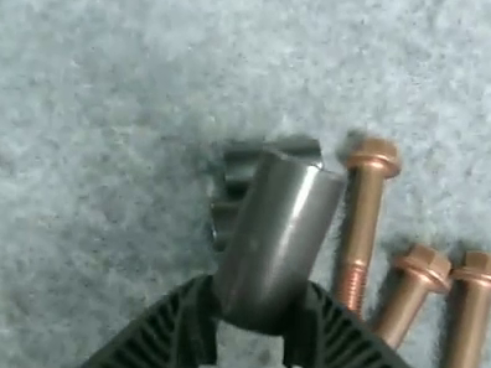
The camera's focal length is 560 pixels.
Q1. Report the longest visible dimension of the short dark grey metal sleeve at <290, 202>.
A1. 4 centimeters

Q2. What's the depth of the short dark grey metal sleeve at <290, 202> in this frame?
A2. 12 centimeters

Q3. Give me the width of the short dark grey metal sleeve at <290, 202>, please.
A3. 2 centimeters

